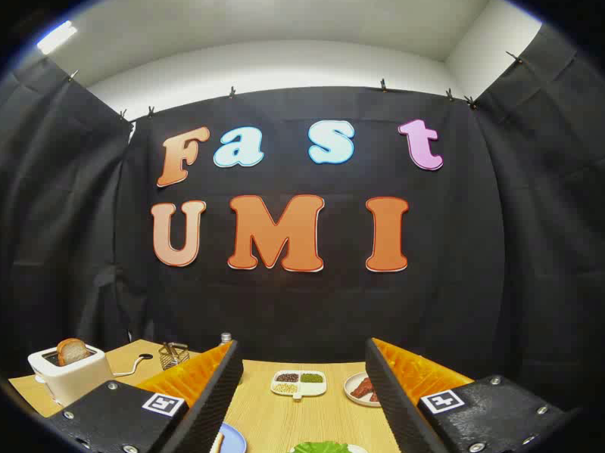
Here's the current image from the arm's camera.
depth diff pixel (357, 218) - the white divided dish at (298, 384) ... 342 millimetres.
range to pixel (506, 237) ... 797 millimetres.
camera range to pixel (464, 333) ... 749 millimetres.
